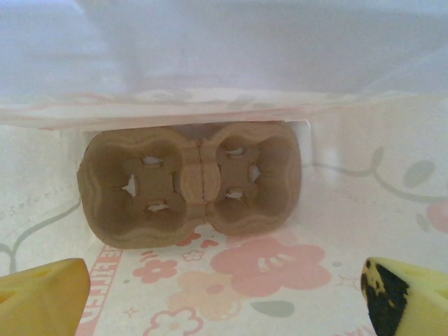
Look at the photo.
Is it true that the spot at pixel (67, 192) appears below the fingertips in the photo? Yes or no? no
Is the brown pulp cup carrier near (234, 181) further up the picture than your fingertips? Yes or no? yes
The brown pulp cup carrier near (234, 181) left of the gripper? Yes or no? no
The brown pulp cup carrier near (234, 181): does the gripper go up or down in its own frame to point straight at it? down
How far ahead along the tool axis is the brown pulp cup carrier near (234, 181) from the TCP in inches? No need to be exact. 8
